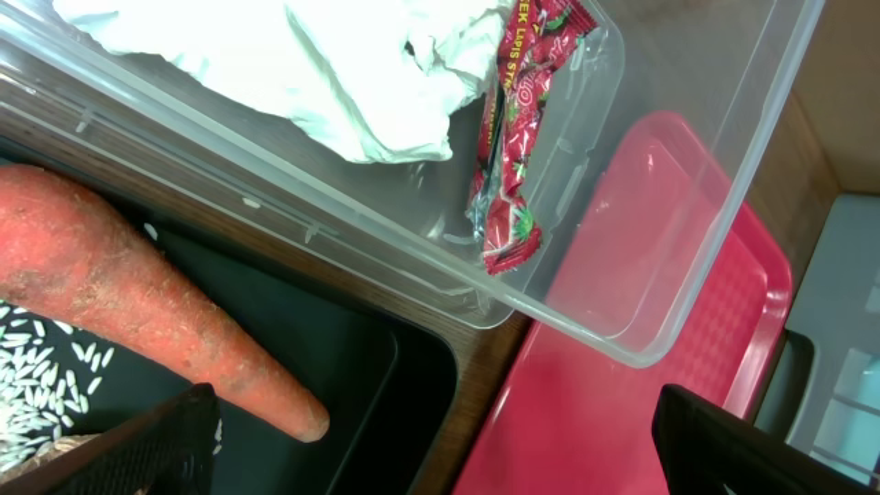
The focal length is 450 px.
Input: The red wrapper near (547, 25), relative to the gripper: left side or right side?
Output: Right.
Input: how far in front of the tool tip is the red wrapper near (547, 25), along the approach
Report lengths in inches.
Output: 6 inches.
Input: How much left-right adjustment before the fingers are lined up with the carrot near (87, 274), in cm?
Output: 10 centimetres left.
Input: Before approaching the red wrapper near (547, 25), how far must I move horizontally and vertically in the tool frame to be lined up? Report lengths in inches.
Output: 2 inches right, then 3 inches up.
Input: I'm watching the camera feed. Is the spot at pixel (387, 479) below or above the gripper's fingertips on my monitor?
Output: Below.
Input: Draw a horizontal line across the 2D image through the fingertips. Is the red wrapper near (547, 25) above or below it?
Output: Above.
